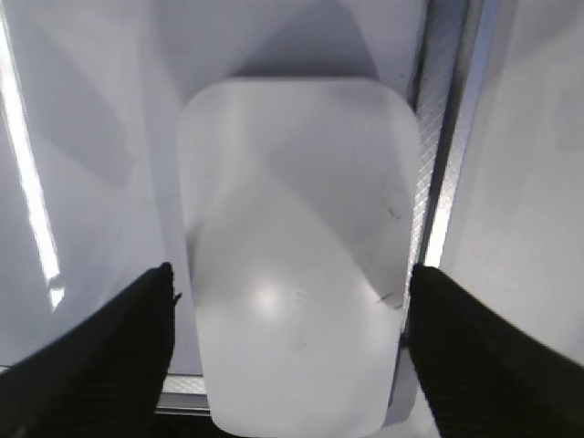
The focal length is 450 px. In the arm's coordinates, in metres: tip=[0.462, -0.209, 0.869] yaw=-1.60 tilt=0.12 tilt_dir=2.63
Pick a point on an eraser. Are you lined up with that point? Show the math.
Eraser: pixel (297, 229)
Going straight down, the gripper lands at: (290, 280)
Error right in the image ≈ 0.002 m
Error up in the image ≈ 0.016 m
Image right, in the arm's axes = (cos(yaw), sin(yaw)) = (cos(-1.60), sin(-1.60)) = (-0.029, -1.000)
Image up, in the arm's axes = (-sin(yaw), cos(yaw)) = (1.000, -0.029)
Move = error right × image right + error up × image up = 0.002 × (-0.029, -1.000) + 0.016 × (1.000, -0.029) = (0.016, -0.002) m
Goal = tip + move = (0.462, -0.209) + (0.016, -0.002) = (0.478, -0.211) m
Distance to move = √(0.016² + (-0.002)²) = 0.016 m
Lined up (within 0.02 m)? 0.016 < 0.02, so yes
